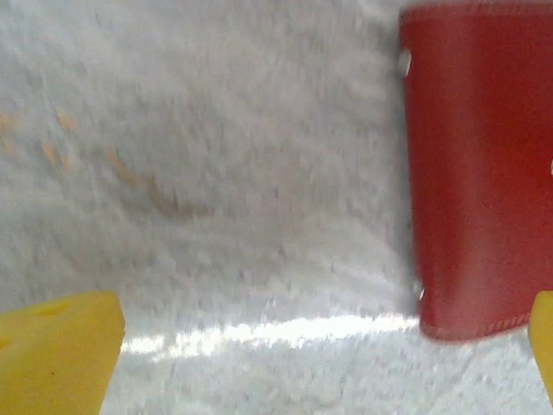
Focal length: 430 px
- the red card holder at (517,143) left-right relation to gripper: right
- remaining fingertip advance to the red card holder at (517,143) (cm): 5.4
